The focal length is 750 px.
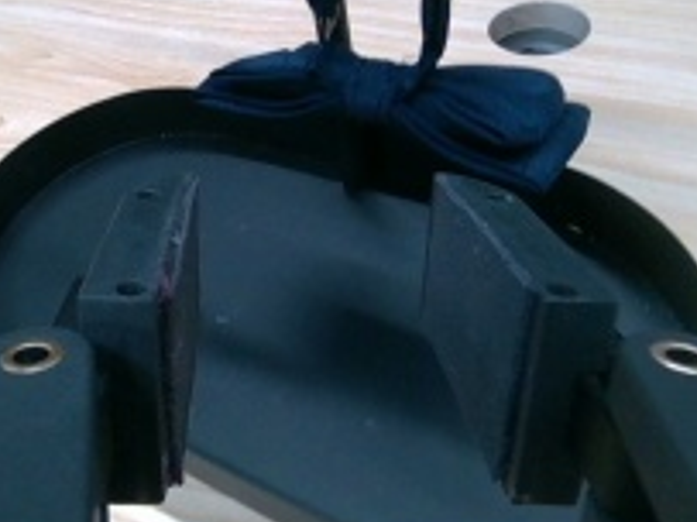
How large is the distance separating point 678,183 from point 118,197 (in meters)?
0.24

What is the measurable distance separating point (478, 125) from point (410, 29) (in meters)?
0.22

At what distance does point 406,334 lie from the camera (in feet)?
0.91

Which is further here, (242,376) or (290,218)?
(290,218)

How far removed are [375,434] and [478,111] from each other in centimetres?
11.0

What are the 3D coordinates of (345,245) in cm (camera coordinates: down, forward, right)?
(-0.7, 30.6, -0.2)

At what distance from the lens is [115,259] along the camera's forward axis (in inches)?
3.17

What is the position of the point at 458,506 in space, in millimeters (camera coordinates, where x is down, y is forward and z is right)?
(73, 234, 32)

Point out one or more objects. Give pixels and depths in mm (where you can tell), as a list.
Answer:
- bow tie [403, 108]
- tray [46, 200]: 347 mm

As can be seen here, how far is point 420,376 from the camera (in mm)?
264

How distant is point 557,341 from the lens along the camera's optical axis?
79 mm

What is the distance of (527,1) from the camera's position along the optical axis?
409 mm

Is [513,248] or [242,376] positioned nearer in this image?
[513,248]

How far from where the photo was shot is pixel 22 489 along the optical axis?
2.14 inches

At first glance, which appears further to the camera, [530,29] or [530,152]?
[530,29]

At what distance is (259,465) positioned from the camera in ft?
0.82

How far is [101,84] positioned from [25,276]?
5.71 inches

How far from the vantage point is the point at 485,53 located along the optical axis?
38.3 cm
